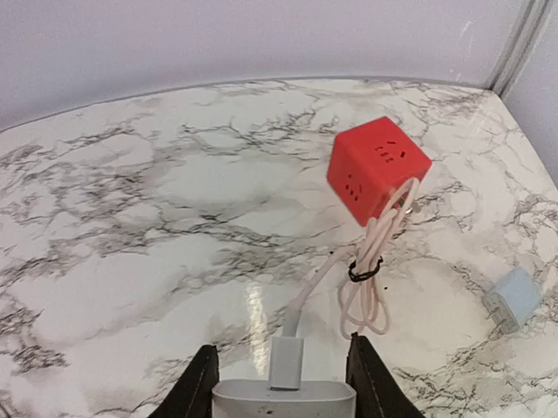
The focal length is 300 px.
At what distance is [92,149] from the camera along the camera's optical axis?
0.993 ft

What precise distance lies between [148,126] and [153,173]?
0.244ft

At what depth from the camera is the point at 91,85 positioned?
1.130 ft

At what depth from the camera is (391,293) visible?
216 mm

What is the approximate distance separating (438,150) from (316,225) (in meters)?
0.17

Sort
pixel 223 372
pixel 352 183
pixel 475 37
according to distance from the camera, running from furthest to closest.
pixel 475 37
pixel 352 183
pixel 223 372

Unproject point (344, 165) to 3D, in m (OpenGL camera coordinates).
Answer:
(0.058, 0.032, -0.231)

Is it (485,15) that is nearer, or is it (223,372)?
(223,372)

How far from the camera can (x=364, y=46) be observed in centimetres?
34.5

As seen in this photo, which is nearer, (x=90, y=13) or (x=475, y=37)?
(x=90, y=13)

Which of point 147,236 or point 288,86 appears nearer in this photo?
point 147,236

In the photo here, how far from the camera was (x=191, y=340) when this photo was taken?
0.20 m

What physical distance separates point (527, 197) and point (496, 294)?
0.527 feet

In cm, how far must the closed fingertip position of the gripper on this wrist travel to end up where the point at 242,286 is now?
13.1

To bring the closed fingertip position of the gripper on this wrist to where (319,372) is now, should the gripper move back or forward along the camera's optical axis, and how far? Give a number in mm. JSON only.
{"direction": "forward", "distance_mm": 94}

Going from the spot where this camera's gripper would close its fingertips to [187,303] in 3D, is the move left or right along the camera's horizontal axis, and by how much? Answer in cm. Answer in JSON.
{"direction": "left", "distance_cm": 6.5}

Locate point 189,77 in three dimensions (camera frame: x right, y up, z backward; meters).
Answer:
(-0.108, 0.172, -0.363)

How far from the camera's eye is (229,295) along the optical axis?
219 mm

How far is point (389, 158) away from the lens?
21.0 centimetres

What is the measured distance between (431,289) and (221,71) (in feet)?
1.14

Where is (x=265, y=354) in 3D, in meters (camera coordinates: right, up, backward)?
(-0.004, -0.105, -0.195)

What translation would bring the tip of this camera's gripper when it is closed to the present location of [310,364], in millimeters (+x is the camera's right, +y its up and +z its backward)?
(26, -59, -97)

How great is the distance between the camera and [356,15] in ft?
1.01

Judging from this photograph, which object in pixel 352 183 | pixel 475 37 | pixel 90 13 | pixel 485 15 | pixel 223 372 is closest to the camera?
pixel 223 372

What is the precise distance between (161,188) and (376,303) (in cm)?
21.3

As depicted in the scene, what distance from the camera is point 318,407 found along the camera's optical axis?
0.07 m

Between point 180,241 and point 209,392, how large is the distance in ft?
0.58
